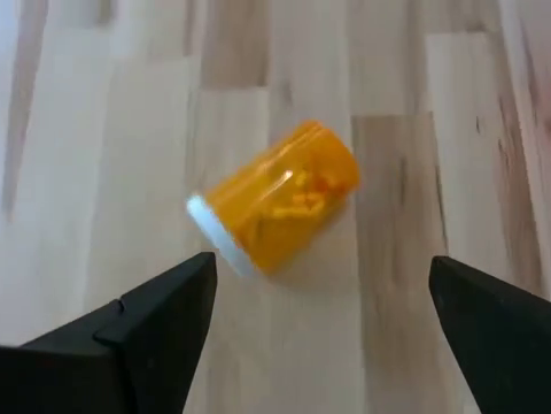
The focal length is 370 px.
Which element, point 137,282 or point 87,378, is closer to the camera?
point 87,378

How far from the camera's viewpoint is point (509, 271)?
17.0 cm

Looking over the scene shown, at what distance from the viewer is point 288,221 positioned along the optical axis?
15.3 centimetres

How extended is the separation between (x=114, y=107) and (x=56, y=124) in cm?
3.2

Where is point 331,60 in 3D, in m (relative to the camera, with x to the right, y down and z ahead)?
(0.031, -0.080, 0.202)

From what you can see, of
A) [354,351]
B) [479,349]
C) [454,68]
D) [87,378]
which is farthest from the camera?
[454,68]

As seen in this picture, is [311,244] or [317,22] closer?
[311,244]

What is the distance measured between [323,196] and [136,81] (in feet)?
0.41

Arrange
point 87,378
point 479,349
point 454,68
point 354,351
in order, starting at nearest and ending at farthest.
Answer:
point 87,378, point 479,349, point 354,351, point 454,68

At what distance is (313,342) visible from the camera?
0.17 meters

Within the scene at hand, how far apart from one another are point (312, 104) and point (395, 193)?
6.4 cm

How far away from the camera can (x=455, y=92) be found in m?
0.19

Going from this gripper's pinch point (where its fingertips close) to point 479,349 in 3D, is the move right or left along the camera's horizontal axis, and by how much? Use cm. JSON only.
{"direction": "right", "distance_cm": 3.0}

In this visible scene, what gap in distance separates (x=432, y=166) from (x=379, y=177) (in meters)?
0.03

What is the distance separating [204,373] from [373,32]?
196 mm

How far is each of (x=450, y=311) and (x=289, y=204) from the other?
0.08 m

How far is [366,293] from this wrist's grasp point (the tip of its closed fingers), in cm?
7.2

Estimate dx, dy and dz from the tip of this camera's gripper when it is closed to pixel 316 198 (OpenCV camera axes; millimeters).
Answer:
(1, -24, 47)

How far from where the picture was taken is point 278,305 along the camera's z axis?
0.17 metres

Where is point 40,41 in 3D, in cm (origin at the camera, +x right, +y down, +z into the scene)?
(-13.2, -9.3, 21.6)

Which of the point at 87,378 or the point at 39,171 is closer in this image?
the point at 87,378

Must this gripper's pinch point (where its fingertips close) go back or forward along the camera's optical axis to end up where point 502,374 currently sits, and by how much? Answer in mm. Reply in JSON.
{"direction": "back", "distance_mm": 35}

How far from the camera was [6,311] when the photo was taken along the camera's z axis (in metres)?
0.18

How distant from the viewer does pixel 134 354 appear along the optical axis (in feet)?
0.20

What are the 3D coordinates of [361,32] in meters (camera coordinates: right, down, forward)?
(0.048, -0.097, 0.205)

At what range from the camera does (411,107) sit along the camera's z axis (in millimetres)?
192

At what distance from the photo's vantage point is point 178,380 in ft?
0.27
